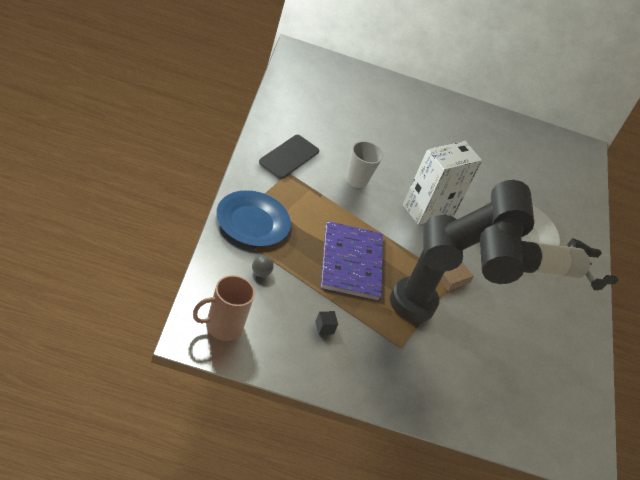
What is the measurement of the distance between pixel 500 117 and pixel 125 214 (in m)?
1.248

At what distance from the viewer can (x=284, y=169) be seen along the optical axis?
220.2 centimetres

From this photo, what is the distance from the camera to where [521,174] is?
7.946ft

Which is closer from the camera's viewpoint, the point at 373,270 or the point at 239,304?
the point at 239,304

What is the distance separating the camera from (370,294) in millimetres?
2007

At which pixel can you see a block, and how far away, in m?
(326, 322), 1.910 m

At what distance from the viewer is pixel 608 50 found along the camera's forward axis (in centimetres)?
242.2

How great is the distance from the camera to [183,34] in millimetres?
3856

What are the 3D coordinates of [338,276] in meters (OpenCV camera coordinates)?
(0.037, 0.074, 2.018)

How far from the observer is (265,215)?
2.097 meters

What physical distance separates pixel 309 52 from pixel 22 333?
110.2 cm

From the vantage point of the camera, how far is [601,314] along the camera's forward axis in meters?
2.163

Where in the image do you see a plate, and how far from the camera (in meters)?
[253, 218], 2.083 meters

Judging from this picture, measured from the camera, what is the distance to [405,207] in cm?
223.1

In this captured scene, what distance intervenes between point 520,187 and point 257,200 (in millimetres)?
575

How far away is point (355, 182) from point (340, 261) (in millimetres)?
250

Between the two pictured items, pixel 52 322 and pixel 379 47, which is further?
pixel 52 322

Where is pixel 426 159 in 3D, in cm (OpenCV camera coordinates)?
(22.6, -17.1, 212.8)
